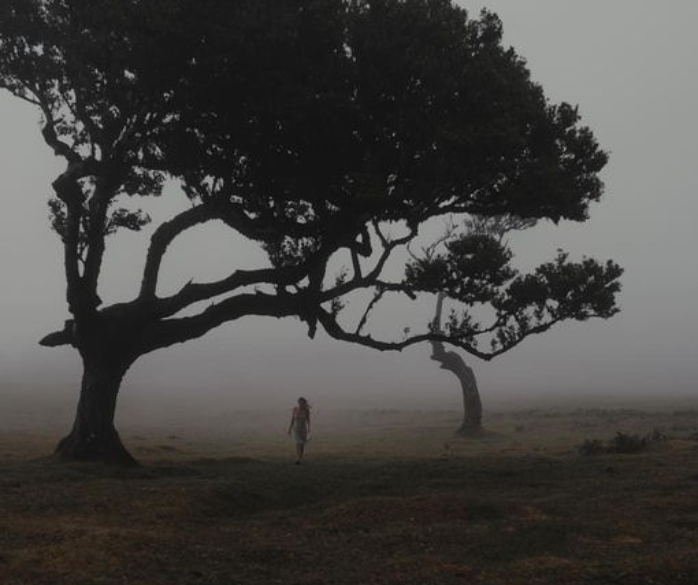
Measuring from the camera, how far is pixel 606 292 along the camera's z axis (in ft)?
81.1

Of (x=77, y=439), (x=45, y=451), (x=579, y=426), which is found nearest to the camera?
(x=77, y=439)

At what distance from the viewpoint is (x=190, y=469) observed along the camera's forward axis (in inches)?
948

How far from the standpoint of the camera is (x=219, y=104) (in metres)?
23.0

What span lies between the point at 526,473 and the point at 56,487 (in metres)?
13.4

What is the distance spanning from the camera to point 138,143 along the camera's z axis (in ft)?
77.4

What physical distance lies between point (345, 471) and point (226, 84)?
12.8 meters

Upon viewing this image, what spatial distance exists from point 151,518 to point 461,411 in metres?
64.3

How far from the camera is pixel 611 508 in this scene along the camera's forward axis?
1663cm

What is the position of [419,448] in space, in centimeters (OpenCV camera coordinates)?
(350, 781, 3752)

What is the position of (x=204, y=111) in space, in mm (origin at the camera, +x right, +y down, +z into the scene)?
(-4588, -5740, 23333)

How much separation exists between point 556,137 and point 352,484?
12937mm

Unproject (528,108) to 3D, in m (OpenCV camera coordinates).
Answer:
(5.40, -5.53, 22.85)

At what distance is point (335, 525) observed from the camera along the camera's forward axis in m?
15.6

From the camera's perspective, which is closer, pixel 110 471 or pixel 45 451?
pixel 110 471

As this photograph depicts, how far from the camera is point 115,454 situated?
24151mm

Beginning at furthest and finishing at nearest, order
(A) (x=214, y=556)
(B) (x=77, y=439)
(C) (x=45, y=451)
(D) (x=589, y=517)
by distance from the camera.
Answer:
(C) (x=45, y=451)
(B) (x=77, y=439)
(D) (x=589, y=517)
(A) (x=214, y=556)

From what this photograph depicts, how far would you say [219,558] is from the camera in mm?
13094

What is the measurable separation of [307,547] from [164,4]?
14621 millimetres

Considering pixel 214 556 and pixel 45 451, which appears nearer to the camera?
pixel 214 556

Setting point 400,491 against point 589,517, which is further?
point 400,491

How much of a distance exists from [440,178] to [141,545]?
13768 mm

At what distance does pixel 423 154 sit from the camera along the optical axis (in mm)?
22697
